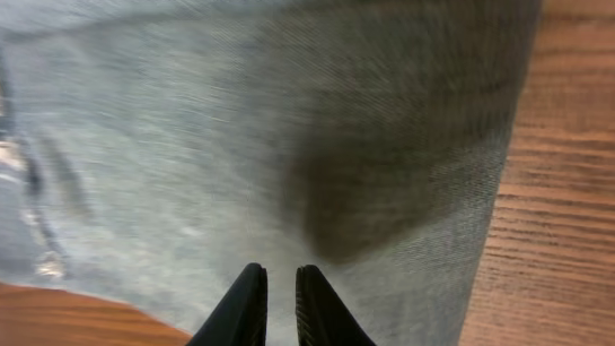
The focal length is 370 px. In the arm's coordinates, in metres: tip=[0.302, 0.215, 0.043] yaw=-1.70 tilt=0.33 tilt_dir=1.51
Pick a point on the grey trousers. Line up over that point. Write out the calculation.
Grey trousers: at (207, 111)
Spot straight below the gripper: (323, 190)
Offset right in the picture ≈ -0.046 m
Offset up in the picture ≈ 0.025 m
Picture right, in the arm's axes = (cos(yaw), sin(yaw)) = (cos(-1.70), sin(-1.70)) = (-0.129, -0.992)
Picture up, in the arm's axes = (-sin(yaw), cos(yaw)) = (0.992, -0.129)
Move = offset right × picture right + offset up × picture up = -0.046 × (-0.129, -0.992) + 0.025 × (0.992, -0.129) = (0.031, 0.042) m
New position = tip + move = (0.302, 0.215) + (0.031, 0.042) = (0.333, 0.257) m
Length of the move = √(0.031² + 0.042²) = 0.052 m
Lined up before the move (within 0.02 m)? 0.052 ≥ 0.02, so no
